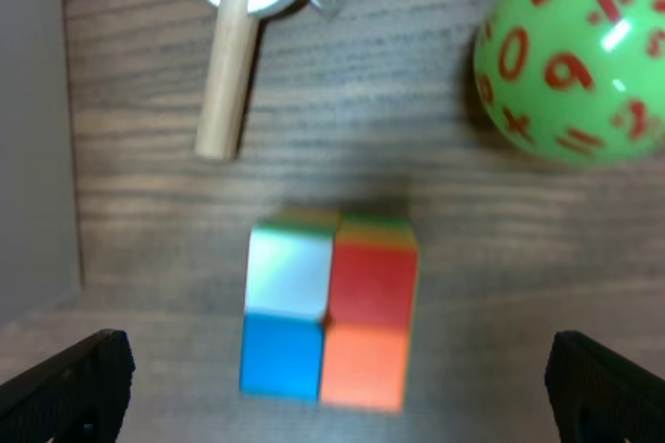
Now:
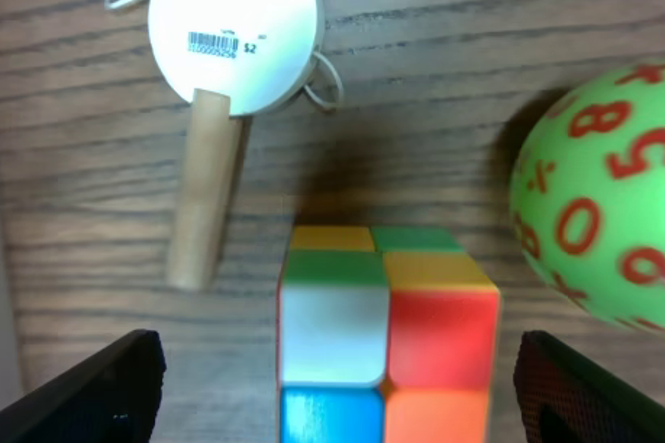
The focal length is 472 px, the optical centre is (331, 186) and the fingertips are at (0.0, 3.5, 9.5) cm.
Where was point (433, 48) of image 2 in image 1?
out of view
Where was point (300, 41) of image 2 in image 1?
out of view
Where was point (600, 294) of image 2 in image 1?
[536, 113]
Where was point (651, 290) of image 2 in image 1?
[571, 93]
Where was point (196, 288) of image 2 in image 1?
[219, 157]
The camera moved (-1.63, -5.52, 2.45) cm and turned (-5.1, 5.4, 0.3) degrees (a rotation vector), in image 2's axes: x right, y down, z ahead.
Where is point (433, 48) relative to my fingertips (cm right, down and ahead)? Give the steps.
Match in image 1: out of view, so can't triangulate
Depth by eye: about 14.2 cm
Right of the camera = (x - centre x) * depth / focal length = (433 - 331) * 14.2 / 472 = 3.1 cm
Down from the camera = (y - centre y) * depth / focal length = (48 - 186) * 14.2 / 472 = -4.2 cm
Offset = (right, down, depth) - fingertips = (3.1, -4.2, 14.2) - (0.0, 3.5, 9.5) = (3.1, -7.7, 4.7) cm
Between the fingers? no
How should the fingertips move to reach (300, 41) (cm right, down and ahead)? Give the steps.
Match in image 1: out of view, so can't triangulate
Depth by eye: about 12.2 cm
Right of the camera = (x - centre x) * depth / focal length = (300 - 331) * 12.2 / 472 = -0.8 cm
Down from the camera = (y - centre y) * depth / focal length = (41 - 186) * 12.2 / 472 = -3.7 cm
Offset = (right, down, depth) - fingertips = (-0.8, -3.7, 12.2) - (0.0, 3.5, 9.5) = (-0.8, -7.2, 2.7) cm
Between the fingers? no
